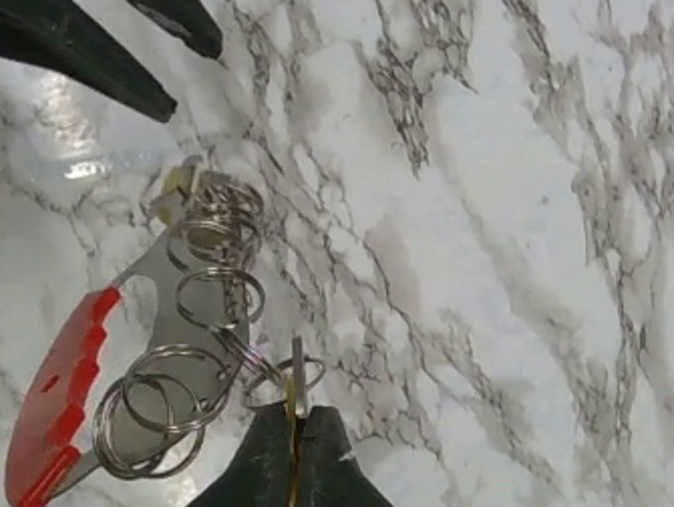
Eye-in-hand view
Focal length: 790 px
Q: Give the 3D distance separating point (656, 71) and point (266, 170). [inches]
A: Estimated: 10 inches.
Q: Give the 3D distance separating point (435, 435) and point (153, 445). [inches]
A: Estimated: 11 inches.
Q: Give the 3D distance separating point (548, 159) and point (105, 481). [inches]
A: Estimated: 11 inches.
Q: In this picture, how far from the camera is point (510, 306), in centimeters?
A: About 44 centimeters.
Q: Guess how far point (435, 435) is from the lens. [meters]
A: Estimated at 0.42 meters.
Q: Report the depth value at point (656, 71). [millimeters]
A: Estimated at 481 millimeters.
